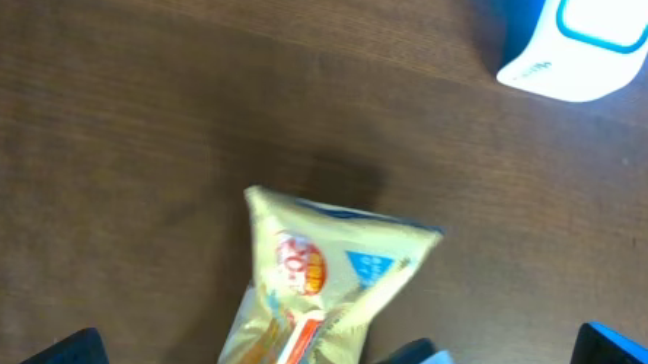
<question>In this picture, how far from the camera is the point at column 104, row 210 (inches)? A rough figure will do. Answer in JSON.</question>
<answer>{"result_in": 13}</answer>
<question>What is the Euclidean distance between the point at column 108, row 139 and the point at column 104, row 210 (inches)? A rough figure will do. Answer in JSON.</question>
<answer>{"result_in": 2}</answer>
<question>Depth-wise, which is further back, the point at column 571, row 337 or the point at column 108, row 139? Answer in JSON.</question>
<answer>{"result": "point at column 571, row 337"}</answer>
